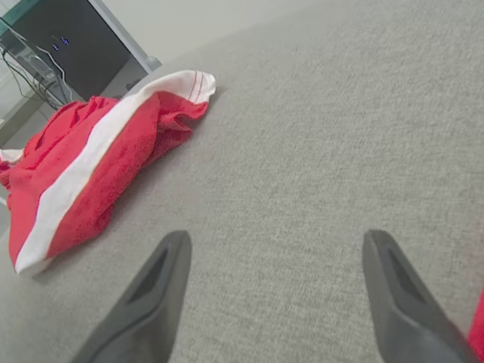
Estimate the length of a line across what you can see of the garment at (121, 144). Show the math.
Real size: about 19.3 cm
Opposite edges: (10, 215), (215, 86)
Apparent size = sqrt((215 - 10)^2 + (215 - 86)^2) = 242 px
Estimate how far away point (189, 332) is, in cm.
18.9
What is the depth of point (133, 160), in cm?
28.7
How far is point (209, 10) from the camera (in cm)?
88.1
